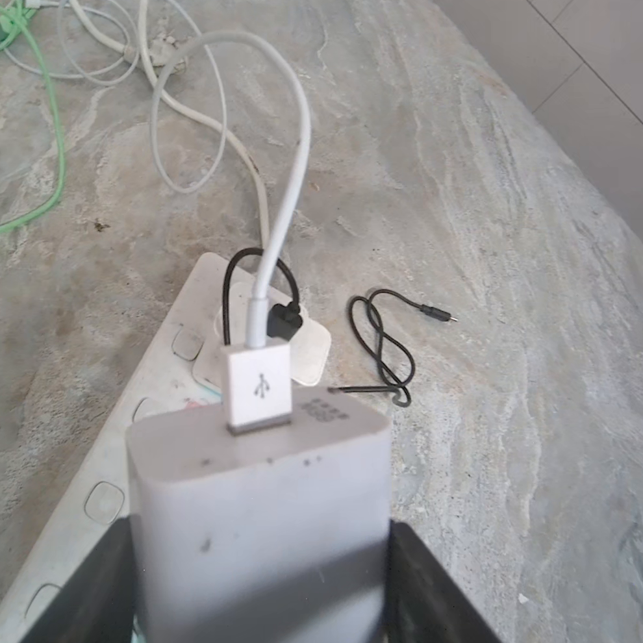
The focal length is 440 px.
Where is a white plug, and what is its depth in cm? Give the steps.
Position in the image: (258, 369)
Opposite edges: (255, 348), (258, 428)
Apparent size = √((258 - 255)² + (428 - 348)²) = 80 px
True size ≈ 1.4 cm
Depth = focal length × true size / apparent size = 440 × 1.4 / 80 = 7.7 cm
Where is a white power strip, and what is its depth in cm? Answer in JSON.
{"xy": [162, 388], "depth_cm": 22.7}
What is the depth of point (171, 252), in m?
0.29
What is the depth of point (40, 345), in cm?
24.6
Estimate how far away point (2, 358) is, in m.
0.24
